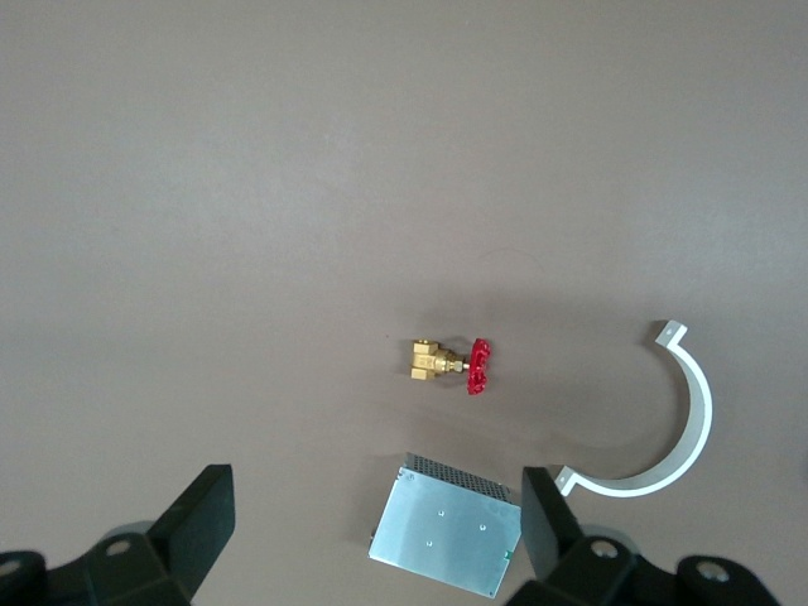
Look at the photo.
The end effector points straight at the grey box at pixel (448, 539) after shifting 48 mm right and 183 mm down.
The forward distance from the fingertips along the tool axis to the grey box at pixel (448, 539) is 283 mm.
